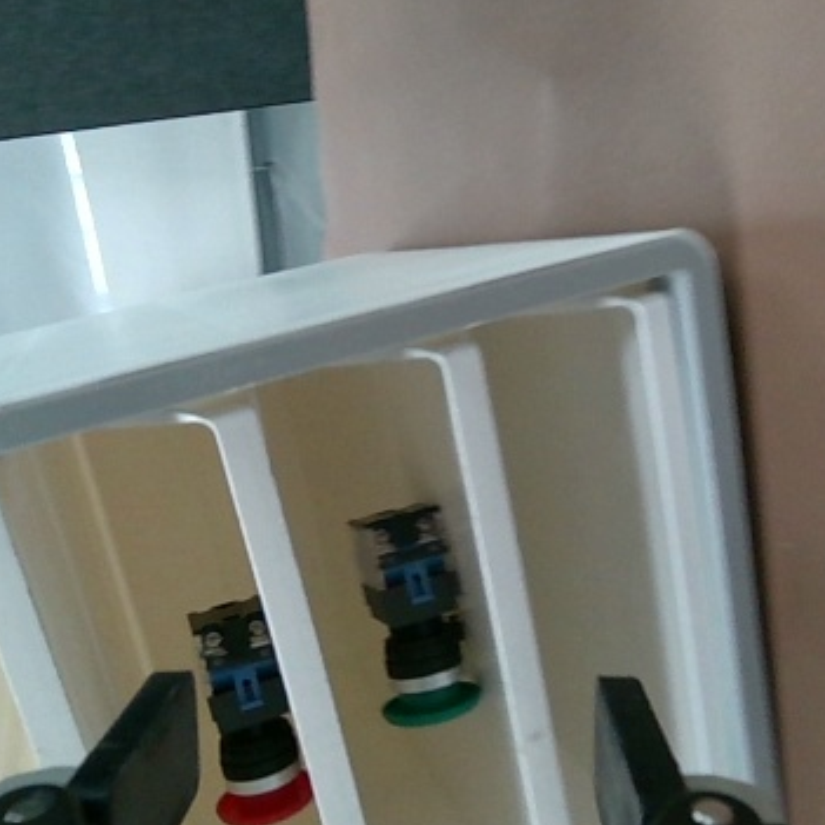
Operator: Does a push to the right in the image carry the red-capped push button at pixel x=250, y=729 toward or away from the green-capped button at pixel x=421, y=628?
Robot: toward
Operator: Scanning the camera image from right to left, does the red-capped push button at pixel x=250, y=729 show up later than the gripper?
Robot: yes
